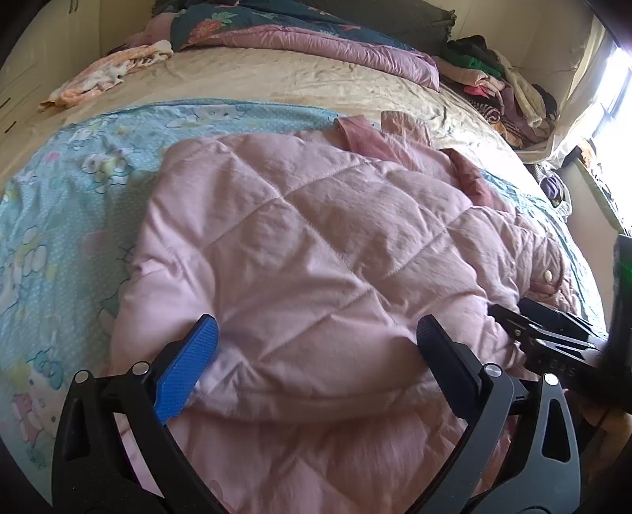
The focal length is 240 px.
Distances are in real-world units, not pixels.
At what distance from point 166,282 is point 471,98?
1696 millimetres

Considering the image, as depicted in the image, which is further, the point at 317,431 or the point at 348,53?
the point at 348,53

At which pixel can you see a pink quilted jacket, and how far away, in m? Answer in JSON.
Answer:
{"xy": [316, 222], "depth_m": 0.124}

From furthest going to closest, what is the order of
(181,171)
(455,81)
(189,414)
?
1. (455,81)
2. (181,171)
3. (189,414)

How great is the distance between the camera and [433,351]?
88 millimetres

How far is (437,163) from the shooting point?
29.2 cm

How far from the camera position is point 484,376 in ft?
0.198

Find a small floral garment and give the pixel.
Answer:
(102, 79)

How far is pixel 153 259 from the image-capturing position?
0.103 m

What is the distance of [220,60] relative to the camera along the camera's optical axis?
0.525 m

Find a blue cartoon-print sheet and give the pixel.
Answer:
(58, 190)

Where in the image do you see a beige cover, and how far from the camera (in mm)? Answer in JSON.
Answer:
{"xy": [277, 74], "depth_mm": 472}

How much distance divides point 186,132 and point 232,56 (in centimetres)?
57.4

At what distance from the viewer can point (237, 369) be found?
3.40 inches

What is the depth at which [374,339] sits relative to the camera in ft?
0.316

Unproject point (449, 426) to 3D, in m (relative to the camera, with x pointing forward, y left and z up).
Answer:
(0.108, -0.085, -0.112)

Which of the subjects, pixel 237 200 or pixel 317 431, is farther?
pixel 237 200

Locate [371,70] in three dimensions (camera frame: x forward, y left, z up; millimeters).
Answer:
(740, -219, 710)

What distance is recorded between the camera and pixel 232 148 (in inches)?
5.90

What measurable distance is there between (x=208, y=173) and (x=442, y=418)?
0.213 m

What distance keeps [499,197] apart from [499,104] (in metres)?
1.445
